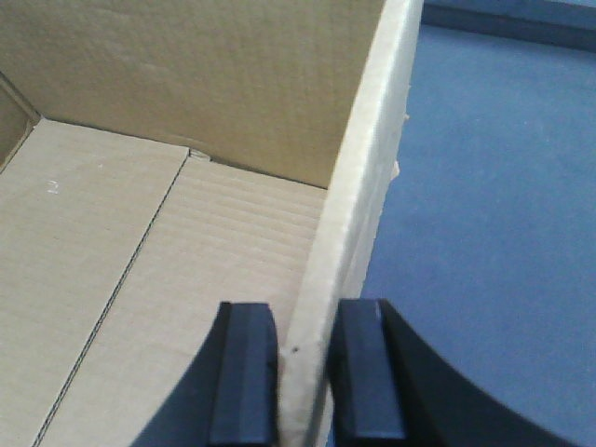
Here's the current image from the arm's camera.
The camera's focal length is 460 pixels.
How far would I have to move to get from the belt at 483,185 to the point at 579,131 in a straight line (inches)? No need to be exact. 7 inches
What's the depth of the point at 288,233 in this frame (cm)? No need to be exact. 33 centimetres
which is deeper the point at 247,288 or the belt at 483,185 the belt at 483,185
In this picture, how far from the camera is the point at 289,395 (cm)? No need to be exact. 9 centimetres
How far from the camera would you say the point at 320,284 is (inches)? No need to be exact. 4 inches
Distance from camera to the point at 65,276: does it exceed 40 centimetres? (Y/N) N
